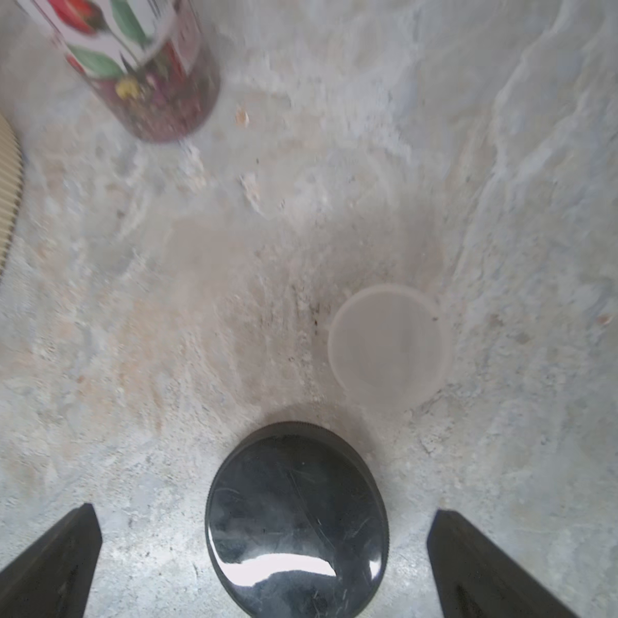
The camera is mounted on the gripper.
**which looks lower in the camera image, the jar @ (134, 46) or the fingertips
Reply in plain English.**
In the camera image, the fingertips appear lower than the jar @ (134, 46).

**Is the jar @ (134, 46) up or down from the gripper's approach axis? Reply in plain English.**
For pointing at the jar @ (134, 46), the required vertical shift in the gripper frame is up.

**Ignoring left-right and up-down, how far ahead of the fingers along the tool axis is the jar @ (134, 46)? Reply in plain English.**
To be level with the jar @ (134, 46), the gripper must still advance 11.4 centimetres.

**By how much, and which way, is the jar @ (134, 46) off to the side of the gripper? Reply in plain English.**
Laterally, the jar @ (134, 46) lies away from the gripper tips by 5.4 centimetres left.

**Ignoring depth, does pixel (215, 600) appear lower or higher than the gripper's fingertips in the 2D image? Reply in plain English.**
In the 2D image, pixel (215, 600) appears lower than the gripper's fingertips.

